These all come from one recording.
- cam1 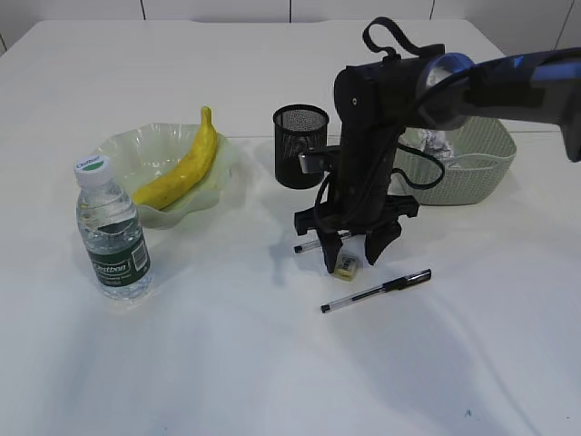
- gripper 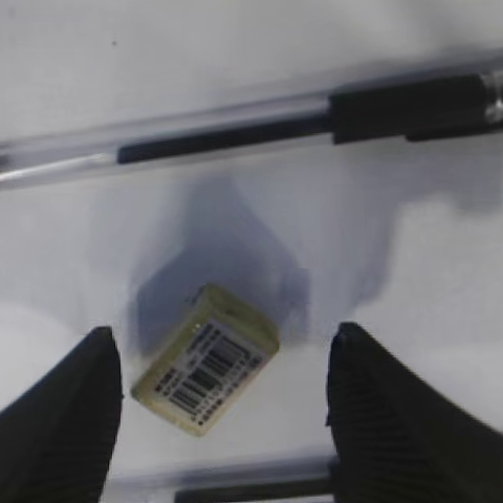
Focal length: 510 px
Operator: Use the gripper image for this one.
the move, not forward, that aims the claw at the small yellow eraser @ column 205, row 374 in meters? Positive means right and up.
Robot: (-0.003, -0.007)
